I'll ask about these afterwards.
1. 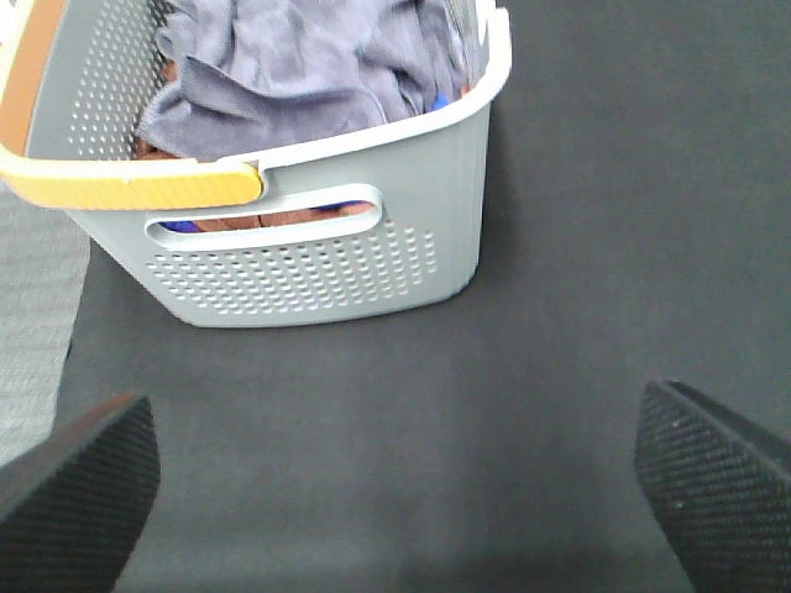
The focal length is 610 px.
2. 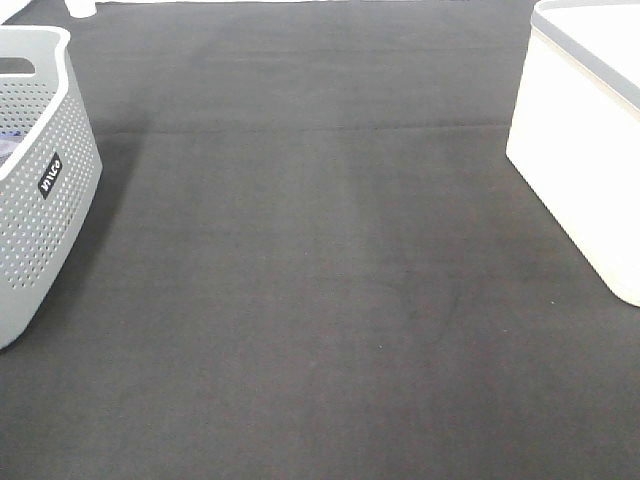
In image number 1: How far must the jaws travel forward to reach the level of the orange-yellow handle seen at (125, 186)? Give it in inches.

6.7

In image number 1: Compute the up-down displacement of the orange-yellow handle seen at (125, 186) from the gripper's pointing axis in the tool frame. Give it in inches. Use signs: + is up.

+0.4

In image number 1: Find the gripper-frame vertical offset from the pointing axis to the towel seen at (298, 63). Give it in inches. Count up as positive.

+2.1

